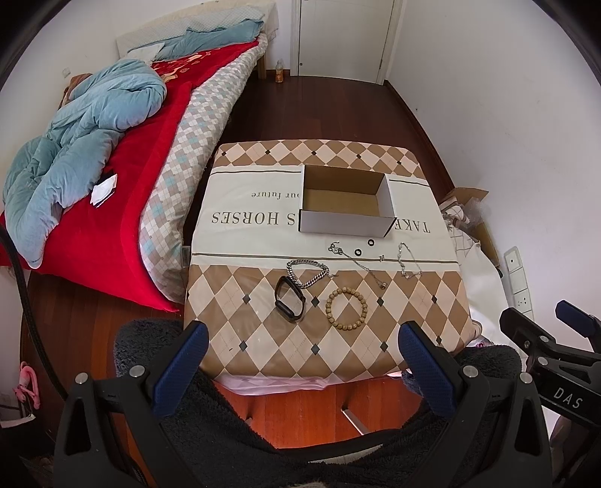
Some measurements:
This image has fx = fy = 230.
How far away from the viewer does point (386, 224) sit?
That's 415 mm.
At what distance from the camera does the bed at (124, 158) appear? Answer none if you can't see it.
488 mm from the camera.
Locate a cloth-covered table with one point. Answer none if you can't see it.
(263, 349)
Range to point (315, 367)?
Its depth is about 346 mm.
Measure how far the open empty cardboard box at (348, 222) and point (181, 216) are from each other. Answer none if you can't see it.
That's roughly 390 mm.
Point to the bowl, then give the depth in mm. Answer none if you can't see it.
none
